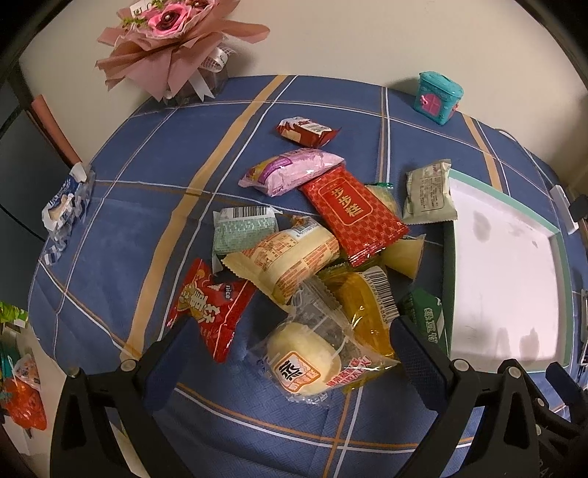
The estimated depth of the long red packet at <353, 215> from the camera is twenty centimetres.
The cream packet at <287, 259> sits sixteen centimetres from the camera.
The yellow packet at <368, 309> sits fifteen centimetres from the camera.
